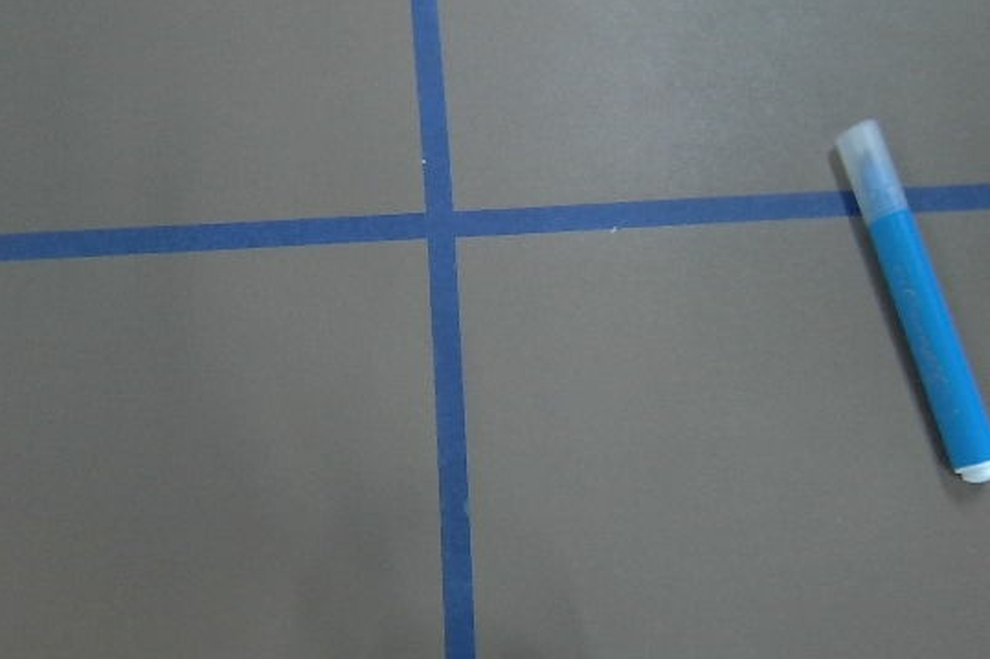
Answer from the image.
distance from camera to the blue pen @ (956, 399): 29.0 cm
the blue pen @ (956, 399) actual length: 13.4 cm
